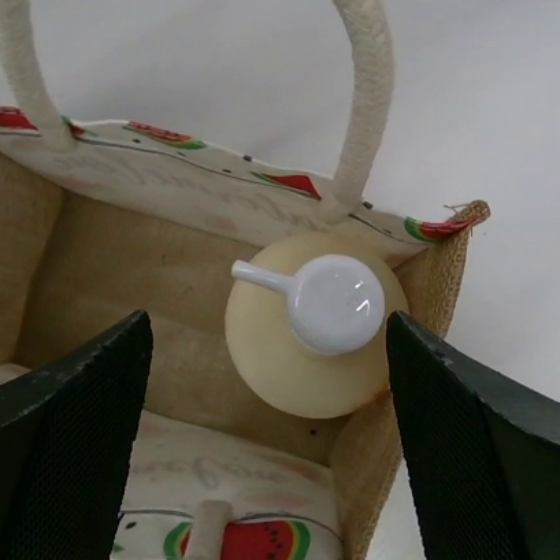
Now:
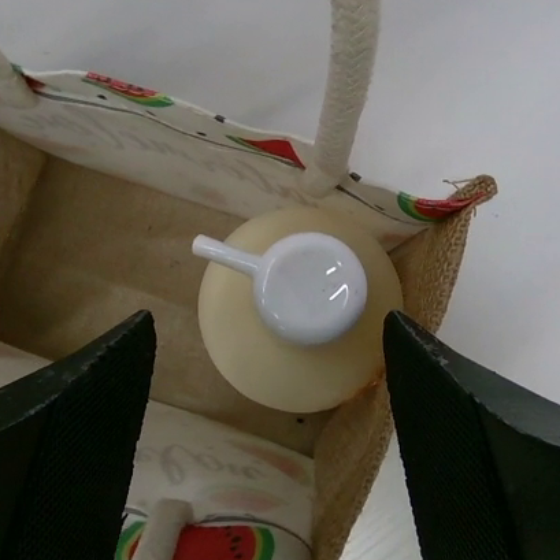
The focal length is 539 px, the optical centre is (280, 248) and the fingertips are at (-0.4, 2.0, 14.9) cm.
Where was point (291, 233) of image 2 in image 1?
[317, 256]
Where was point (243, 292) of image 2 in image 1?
[272, 309]
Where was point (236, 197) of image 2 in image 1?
[247, 226]
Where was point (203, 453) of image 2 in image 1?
[230, 463]
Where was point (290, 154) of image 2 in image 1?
[308, 186]
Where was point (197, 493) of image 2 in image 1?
[233, 495]
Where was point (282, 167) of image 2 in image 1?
[299, 198]
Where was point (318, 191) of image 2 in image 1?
[333, 218]
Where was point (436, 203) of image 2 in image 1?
[438, 225]
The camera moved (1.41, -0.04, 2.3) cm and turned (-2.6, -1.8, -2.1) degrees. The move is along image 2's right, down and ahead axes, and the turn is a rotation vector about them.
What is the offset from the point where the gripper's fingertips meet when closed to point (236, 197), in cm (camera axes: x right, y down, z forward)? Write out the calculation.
Match in image 1: (247, 226)
Lens distortion: small
Without the rotation = (247, 226) rotated by (2.6, 1.8, 2.1) degrees = (265, 201)
Parallax in x = 265 - 236 = 29 px
Pixels from centre = 265 - 280 = -15 px
Depth = (focal length * move right - pixels from centre * move ahead) / parallax = (539 * 1.41 - (-15) * 2.3) / 29 = (759.99 - (-34.5)) / 29 = 794.49 / 29 = 27.4 cm
Right of the camera = (x - centre x) * depth / focal length = (236 - 280) * 27.4 / 539 = -2.2 cm
Down from the camera = (y - centre y) * depth / focal length = (197 - 248) * 27.4 / 539 = -2.6 cm
Offset = (right, down, depth) - fingertips = (-2.2, -2.6, 27.4) - (-0.4, 2.0, 14.9) = (-1.8, -4.6, 12.5) cm
Between the fingers? no
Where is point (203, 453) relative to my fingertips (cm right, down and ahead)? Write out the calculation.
Match in image 1: (230, 463)
Lens distortion: small
Without the rotation = (230, 463) rotated by (2.6, 1.8, 2.1) degrees = (240, 433)
Parallax in x = 240 - 203 = 37 px
Pixels from centre = 240 - 280 = -40 px
Depth = (focal length * move right - pixels from centre * move ahead) / parallax = (539 * 1.41 - (-40) * 2.3) / 37 = (759.99 - (-92)) / 37 = 851.99 / 37 = 23.0 cm
Right of the camera = (x - centre x) * depth / focal length = (203 - 280) * 23.0 / 539 = -3.3 cm
Down from the camera = (y - centre y) * depth / focal length = (453 - 248) * 23.0 / 539 = 8.7 cm
Offset = (right, down, depth) - fingertips = (-3.3, 8.7, 23.0) - (-0.4, 2.0, 14.9) = (-2.9, 6.7, 8.1) cm
Between the fingers? no
